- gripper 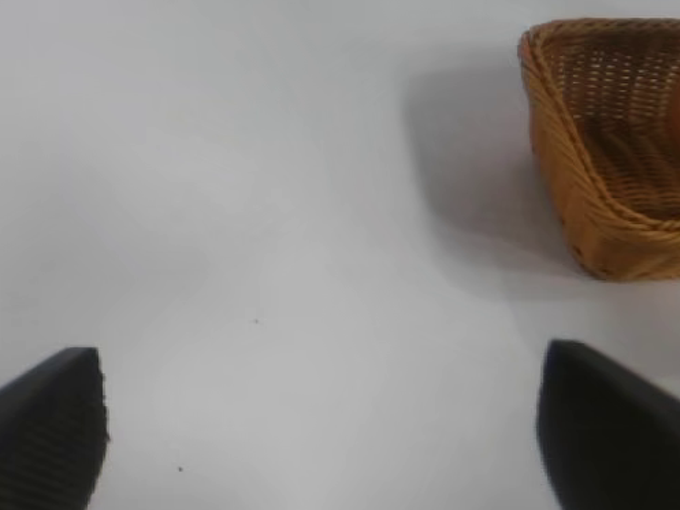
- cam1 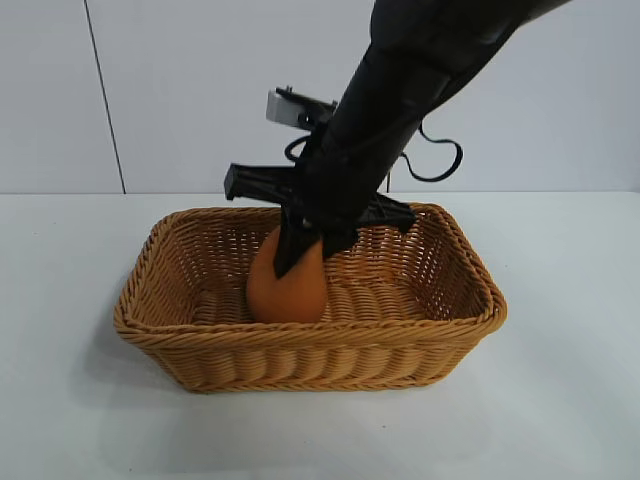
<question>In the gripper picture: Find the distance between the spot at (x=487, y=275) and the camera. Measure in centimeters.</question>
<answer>46.1 centimeters</answer>
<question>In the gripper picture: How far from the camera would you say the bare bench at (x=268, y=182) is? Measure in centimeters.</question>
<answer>50.0 centimeters</answer>
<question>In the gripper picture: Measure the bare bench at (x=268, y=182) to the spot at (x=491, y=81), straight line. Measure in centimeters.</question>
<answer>21.7 centimeters</answer>
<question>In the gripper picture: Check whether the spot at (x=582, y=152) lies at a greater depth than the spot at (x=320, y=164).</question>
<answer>no</answer>
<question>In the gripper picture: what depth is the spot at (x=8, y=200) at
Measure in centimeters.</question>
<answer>47.3 centimeters</answer>
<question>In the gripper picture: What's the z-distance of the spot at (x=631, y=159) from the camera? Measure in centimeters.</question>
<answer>51.0 centimeters</answer>
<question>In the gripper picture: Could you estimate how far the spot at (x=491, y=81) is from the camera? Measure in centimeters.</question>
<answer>58.7 centimeters</answer>
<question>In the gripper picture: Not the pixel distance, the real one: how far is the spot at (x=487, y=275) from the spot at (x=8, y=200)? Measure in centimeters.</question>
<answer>32.2 centimeters</answer>
